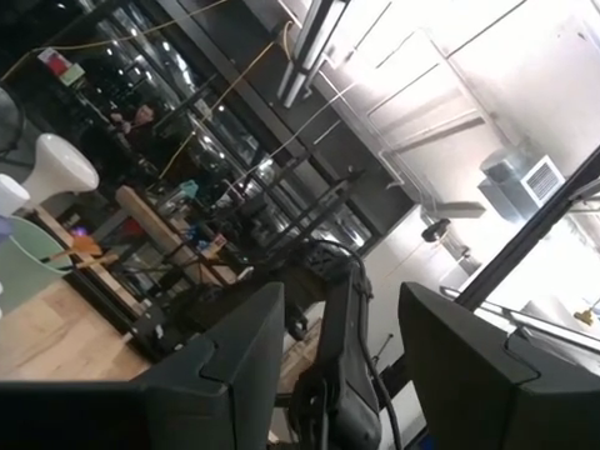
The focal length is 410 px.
How much farther off is the point at (164, 45) than the point at (351, 353) in meters? Format: JSON
Answer:
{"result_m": 3.95}
I need the actual distance from the point at (510, 150) to the point at (351, 353), not the on-screen one. Give it in meters. Format: JSON
Answer:
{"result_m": 2.71}
Depth to the point at (238, 69), please. Give it in meters. Format: JSON
Answer:
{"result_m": 4.50}
Please identify which of the point at (510, 150) and the point at (360, 59) is nearest the camera. Format: JSON
Answer:
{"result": "point at (510, 150)"}
Camera-to-point at (109, 149) range in meters? Format: JSON
Answer:
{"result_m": 4.15}
What's the distance to the point at (194, 39) from the camera position in meters? Format: JSON
Answer:
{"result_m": 4.41}
how far apart the point at (164, 45) and the point at (194, 39)
Give it in meters. Format: JSON
Answer:
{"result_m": 0.32}
